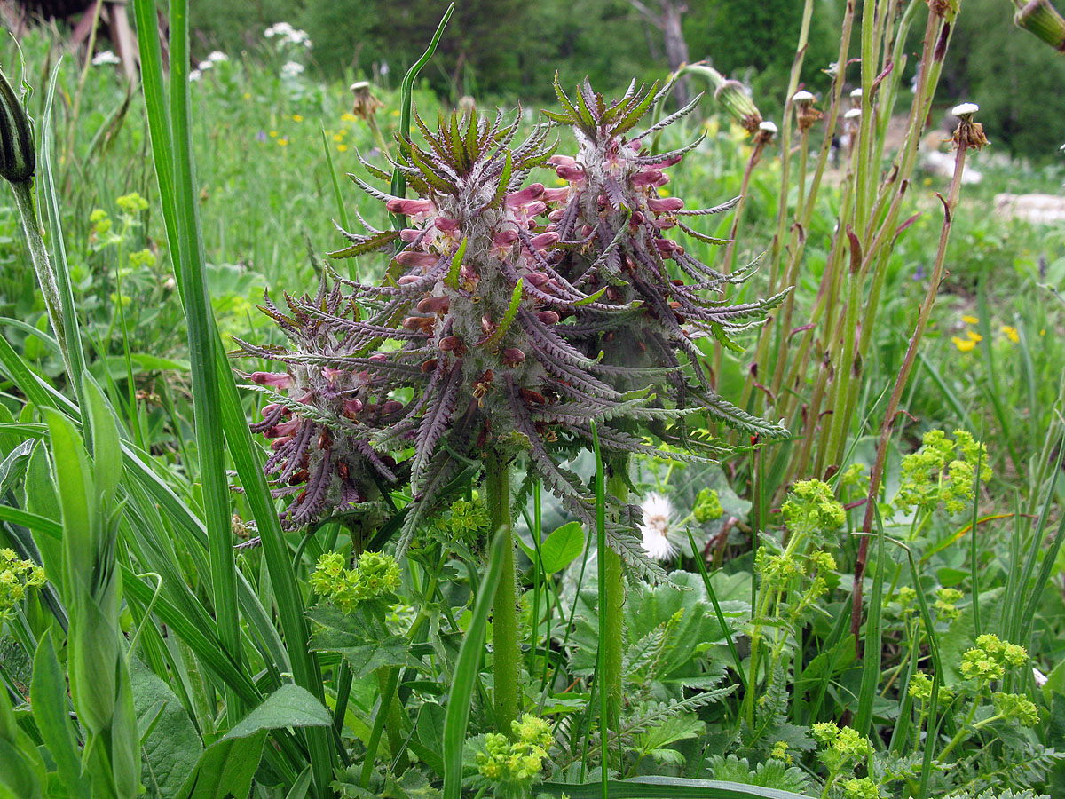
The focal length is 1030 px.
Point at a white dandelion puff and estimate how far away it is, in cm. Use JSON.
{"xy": [659, 527], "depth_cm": 54.0}
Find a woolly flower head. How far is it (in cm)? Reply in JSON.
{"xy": [643, 249], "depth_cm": 34.2}
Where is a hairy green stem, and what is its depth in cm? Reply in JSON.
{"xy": [504, 596], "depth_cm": 33.4}
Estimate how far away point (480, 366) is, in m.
0.31
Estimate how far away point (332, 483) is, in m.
0.34
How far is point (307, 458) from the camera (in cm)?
34.0
